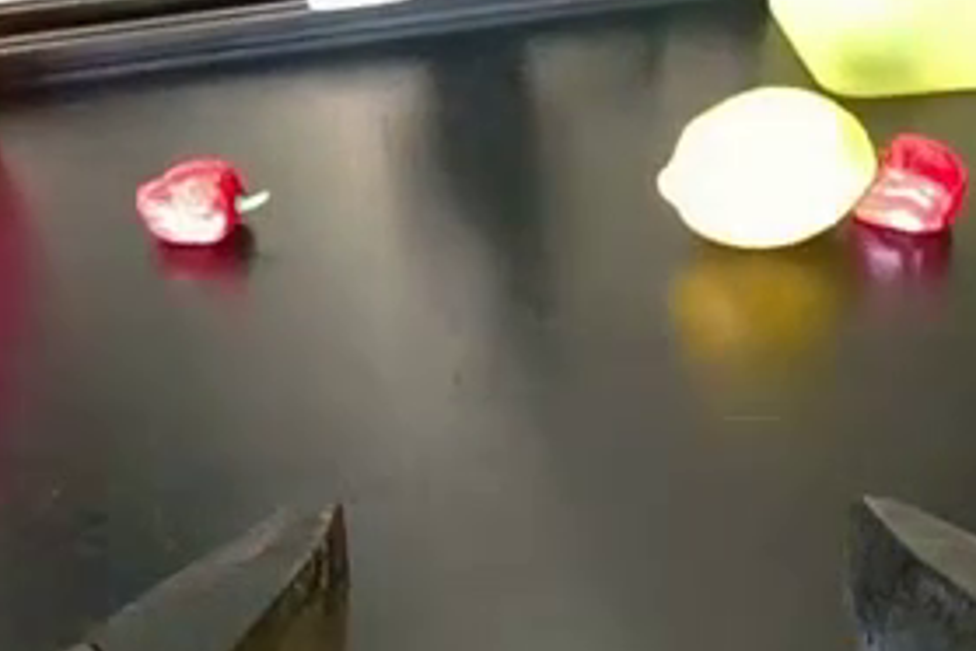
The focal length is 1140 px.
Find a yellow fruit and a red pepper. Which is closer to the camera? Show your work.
Yellow fruit: at (767, 176), depth ≈ 36.8 cm
Red pepper: at (194, 204), depth ≈ 40.6 cm
Comparison: 36.8 < 40.6
Answer: yellow fruit
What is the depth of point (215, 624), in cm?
7.5
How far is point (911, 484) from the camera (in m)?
0.301
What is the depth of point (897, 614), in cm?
9.4
